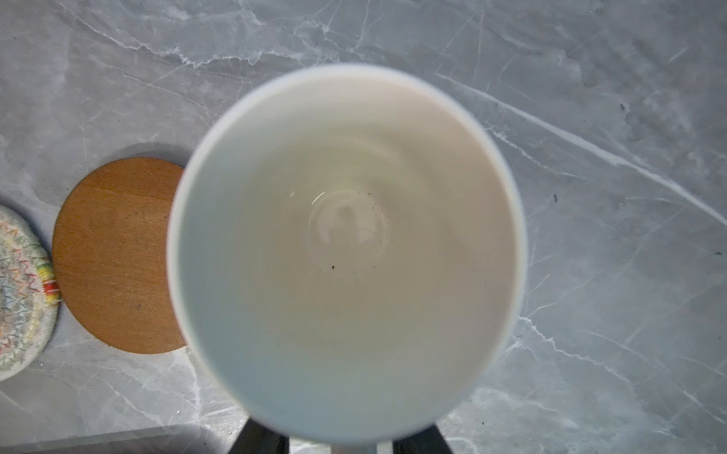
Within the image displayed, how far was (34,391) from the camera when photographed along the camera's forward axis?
16.6 cm

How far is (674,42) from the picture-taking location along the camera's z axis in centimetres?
17.8

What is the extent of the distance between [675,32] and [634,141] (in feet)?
0.206

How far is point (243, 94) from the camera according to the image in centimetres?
16.4

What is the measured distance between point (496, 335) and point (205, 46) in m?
0.201

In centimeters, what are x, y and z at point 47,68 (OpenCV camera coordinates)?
(-19.3, -9.1, 15.6)

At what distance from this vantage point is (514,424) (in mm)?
185

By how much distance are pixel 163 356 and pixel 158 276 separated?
52 mm

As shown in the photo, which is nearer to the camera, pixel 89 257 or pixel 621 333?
pixel 89 257

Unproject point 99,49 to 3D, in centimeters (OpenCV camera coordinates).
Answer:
(-16.0, -10.1, 15.8)

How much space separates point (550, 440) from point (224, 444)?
21.0 centimetres

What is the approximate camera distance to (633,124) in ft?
0.587

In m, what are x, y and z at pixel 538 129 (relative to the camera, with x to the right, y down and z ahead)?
(0.105, -0.055, 0.176)

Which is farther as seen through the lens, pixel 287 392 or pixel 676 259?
pixel 676 259

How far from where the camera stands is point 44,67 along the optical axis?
15.6 centimetres

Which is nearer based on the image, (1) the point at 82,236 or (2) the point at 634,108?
(1) the point at 82,236

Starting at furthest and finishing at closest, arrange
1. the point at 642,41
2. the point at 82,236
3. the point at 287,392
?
the point at 642,41
the point at 82,236
the point at 287,392

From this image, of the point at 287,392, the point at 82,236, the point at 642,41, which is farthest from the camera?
the point at 642,41

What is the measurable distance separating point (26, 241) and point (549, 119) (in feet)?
1.061

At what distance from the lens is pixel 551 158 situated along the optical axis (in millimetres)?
177

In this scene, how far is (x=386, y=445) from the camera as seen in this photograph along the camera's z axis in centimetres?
18.2

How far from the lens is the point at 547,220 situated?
0.179 meters

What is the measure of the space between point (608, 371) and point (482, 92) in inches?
7.13
